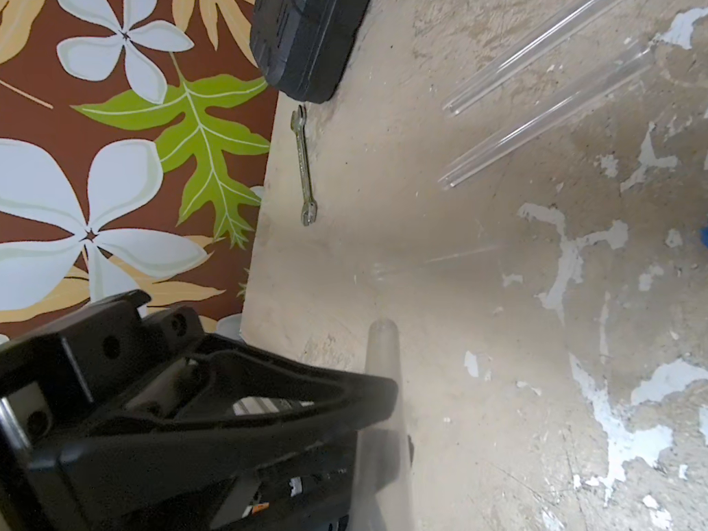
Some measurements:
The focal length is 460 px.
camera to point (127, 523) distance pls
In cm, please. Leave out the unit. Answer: 12.8
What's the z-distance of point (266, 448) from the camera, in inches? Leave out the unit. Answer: 4.8
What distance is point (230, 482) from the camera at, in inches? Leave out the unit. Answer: 5.8
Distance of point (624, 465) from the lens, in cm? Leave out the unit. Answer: 20.2
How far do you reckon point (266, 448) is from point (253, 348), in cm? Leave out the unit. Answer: 4.8
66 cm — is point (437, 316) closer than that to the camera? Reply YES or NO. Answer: YES.
